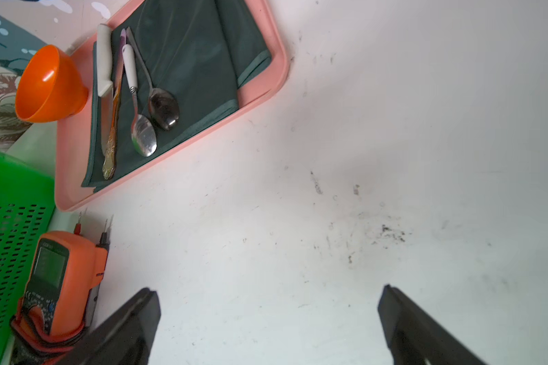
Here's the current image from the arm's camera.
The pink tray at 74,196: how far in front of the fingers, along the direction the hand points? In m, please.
0.220
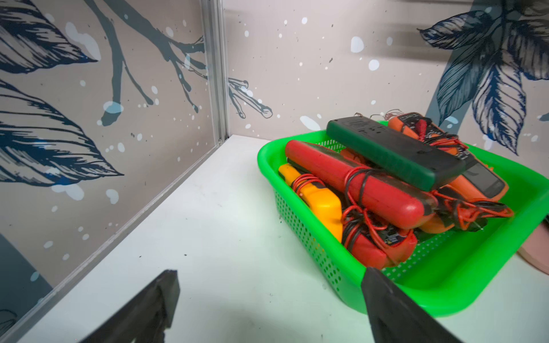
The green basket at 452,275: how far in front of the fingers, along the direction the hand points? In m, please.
0.037
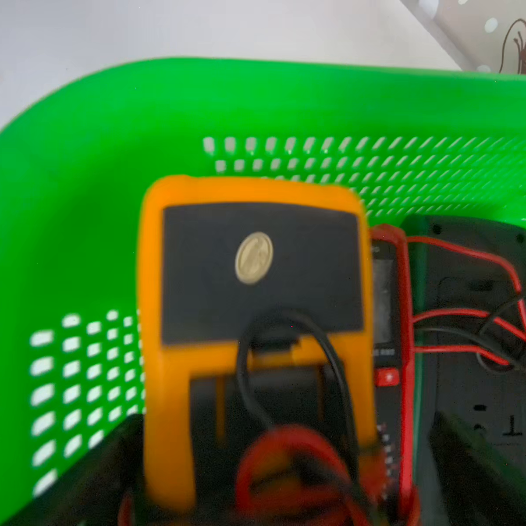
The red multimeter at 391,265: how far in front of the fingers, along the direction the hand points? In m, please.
0.064
